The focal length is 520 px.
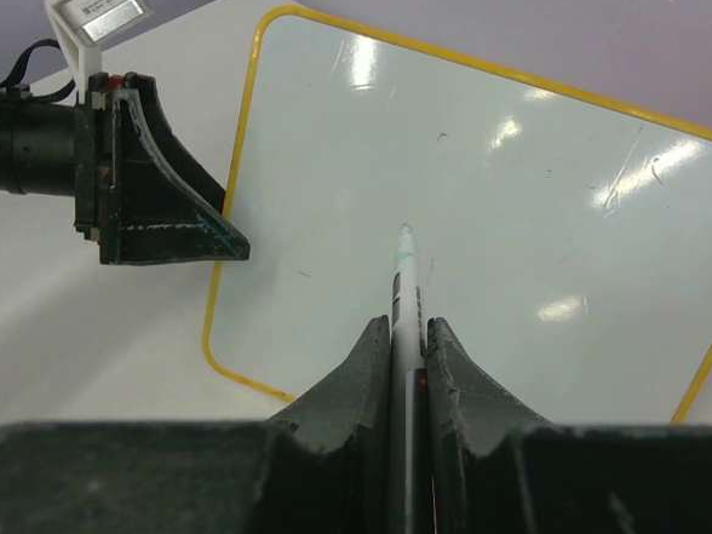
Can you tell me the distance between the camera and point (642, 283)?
290mm

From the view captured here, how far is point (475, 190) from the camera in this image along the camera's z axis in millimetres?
323

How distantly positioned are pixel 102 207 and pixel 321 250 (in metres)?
0.139

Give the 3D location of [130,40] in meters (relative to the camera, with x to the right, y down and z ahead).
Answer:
(-0.292, -0.297, 0.720)

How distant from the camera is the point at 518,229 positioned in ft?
1.038

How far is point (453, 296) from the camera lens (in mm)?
344

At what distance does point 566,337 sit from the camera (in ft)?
1.039

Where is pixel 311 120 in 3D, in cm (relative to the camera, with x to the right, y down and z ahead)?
(-2.9, -9.9, 36.1)

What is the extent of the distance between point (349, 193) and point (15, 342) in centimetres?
31.7

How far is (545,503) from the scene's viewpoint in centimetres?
3.2

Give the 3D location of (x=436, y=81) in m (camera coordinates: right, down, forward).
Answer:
(0.051, -0.115, 0.320)

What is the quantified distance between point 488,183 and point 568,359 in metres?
0.122

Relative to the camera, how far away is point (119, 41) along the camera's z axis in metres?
0.747

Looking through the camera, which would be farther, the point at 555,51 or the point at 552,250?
the point at 555,51

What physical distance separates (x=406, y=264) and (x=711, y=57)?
20.45 inches

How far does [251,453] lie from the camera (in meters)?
0.035

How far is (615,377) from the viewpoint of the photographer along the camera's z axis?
1.011 feet

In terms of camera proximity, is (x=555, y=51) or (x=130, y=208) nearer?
(x=130, y=208)

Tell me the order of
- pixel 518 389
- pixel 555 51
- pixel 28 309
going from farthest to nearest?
pixel 555 51 > pixel 28 309 > pixel 518 389

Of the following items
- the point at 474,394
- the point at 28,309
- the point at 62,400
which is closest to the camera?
the point at 474,394

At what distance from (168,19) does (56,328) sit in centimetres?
52.6

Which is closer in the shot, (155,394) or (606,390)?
(606,390)

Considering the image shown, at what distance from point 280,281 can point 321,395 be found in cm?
31.7
